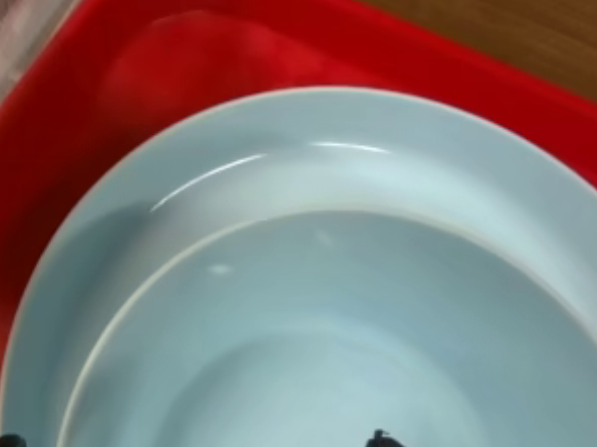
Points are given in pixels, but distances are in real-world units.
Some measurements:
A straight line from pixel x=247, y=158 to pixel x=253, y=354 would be two inches long.
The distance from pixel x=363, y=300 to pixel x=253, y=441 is two inches.
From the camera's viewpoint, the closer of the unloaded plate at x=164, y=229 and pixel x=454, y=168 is the unloaded plate at x=164, y=229.
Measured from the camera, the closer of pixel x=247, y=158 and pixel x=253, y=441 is pixel x=253, y=441.
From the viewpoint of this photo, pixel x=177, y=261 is seven inches away.
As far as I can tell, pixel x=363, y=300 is eight inches from the camera.
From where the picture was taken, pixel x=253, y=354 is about seven inches away.
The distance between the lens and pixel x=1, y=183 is seven inches.
